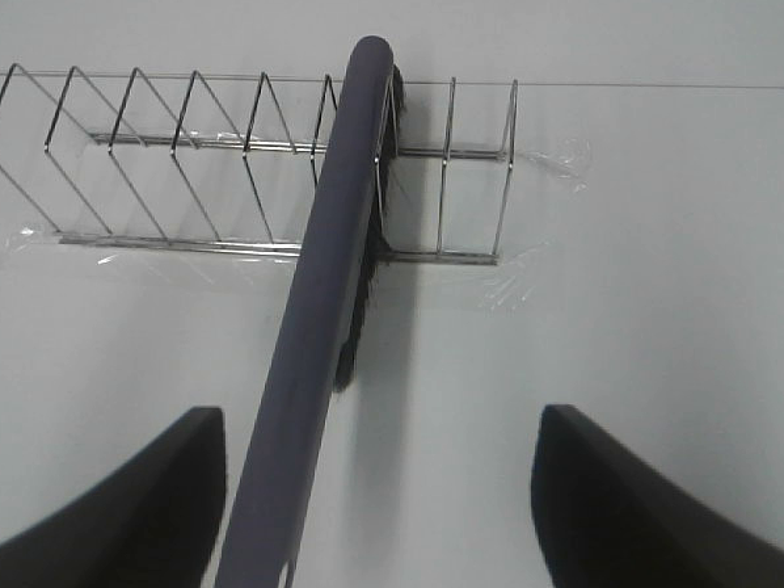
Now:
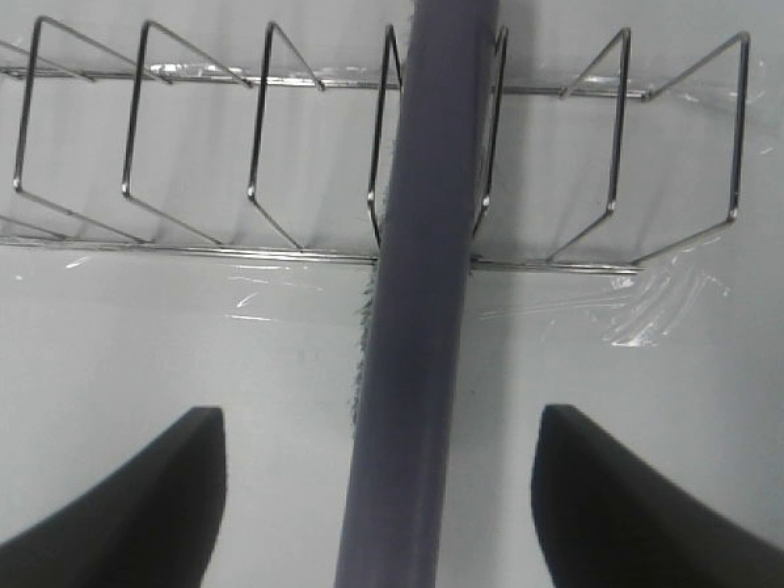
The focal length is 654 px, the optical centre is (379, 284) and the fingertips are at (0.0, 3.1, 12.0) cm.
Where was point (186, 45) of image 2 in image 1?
[215, 100]
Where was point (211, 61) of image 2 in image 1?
[228, 120]
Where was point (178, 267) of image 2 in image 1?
[192, 259]
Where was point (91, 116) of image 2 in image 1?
[141, 166]
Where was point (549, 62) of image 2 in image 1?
[438, 137]
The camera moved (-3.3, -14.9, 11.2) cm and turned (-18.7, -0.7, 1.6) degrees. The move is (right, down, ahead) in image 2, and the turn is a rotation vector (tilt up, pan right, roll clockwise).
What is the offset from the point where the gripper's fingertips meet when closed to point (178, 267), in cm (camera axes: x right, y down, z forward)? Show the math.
Match in image 1: (192, 259)
Lens distortion: small
Without the rotation = (192, 259) rotated by (18.7, 0.7, -1.6) degrees = (185, 41)
Shift in y = 41 - 267 = -226 px
Pixels from centre = 41 - 284 = -243 px
Depth = (focal length · move down - pixels from centre · move ahead) / shift = (654 · (-14.9) - (-243) · 11.2) / (-226) = (-9744.6 - (-2721.6)) / (-226) = -7023 / (-226) = 31.1 cm
Right of the camera = (x - centre x) · depth / focal length = (178 - 379) · 31.1 / 654 = -9.6 cm
Down from the camera = (y - centre y) · depth / focal length = (267 - 284) · 31.1 / 654 = -0.8 cm
From the fingertips = (right, down, depth) - fingertips = (-9.6, -0.8, 31.1) - (0.0, 3.1, 12.0) = (-9.6, -3.9, 19.1) cm
Would closing now pinch that exact spot? no
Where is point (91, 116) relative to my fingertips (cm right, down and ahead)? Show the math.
Match in image 1: (141, 166)
Lens distortion: small
Without the rotation = (141, 166) rotated by (18.7, 0.7, -1.6) degrees = (115, -68)
Shift in y = -68 - 116 = -184 px
Pixels from centre = -68 - 284 = -352 px
Depth = (focal length · move down - pixels from centre · move ahead) / shift = (654 · (-14.9) - (-352) · 11.2) / (-184) = (-9744.6 - (-3942.4)) / (-184) = -5802.2 / (-184) = 31.5 cm
Right of the camera ≈ -13.7 cm
Down from the camera ≈ -8.0 cm
From the fingertips = (right, down, depth) - fingertips = (-13.7, -8.0, 31.5) - (0.0, 3.1, 12.0) = (-13.7, -11.1, 19.5) cm
Would closing now pinch that exact spot? no
